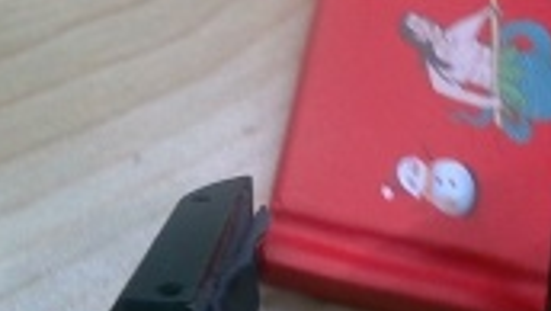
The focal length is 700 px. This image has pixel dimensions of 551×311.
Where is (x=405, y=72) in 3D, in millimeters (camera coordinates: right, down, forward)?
(23, -14, 122)

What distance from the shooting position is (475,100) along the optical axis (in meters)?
0.121

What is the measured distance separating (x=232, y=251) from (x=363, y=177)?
1.35 inches

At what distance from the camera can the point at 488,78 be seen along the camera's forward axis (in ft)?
0.407

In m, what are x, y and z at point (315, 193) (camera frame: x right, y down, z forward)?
(0.006, 0.006, 0.107)

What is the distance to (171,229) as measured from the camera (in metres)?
0.084

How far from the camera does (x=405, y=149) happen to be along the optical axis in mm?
114

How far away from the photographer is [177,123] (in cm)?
12.2

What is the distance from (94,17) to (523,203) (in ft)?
0.268

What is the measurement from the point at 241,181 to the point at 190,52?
0.112ft

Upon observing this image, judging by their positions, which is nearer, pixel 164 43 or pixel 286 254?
pixel 286 254

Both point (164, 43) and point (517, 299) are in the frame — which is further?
point (164, 43)

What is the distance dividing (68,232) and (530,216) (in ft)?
0.242

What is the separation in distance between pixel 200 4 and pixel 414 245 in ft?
0.204

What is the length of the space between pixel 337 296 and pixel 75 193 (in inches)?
1.75

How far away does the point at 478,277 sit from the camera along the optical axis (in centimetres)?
10.6

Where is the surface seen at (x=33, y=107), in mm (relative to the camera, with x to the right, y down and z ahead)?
(-39, -8, 119)

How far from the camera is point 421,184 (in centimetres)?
11.1

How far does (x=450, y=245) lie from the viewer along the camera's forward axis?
0.350ft

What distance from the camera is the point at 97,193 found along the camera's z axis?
0.114 meters
